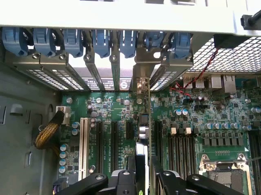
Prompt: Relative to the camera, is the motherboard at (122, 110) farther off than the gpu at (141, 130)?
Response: Yes.

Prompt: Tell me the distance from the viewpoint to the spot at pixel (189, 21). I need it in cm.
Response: 9.1 centimetres.

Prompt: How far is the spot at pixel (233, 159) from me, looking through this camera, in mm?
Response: 232 millimetres.

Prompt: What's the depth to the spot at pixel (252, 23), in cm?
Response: 9.5 centimetres.

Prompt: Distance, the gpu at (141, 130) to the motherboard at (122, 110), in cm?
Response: 7.5 centimetres.

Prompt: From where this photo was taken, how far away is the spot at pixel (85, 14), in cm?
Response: 8.7 centimetres.

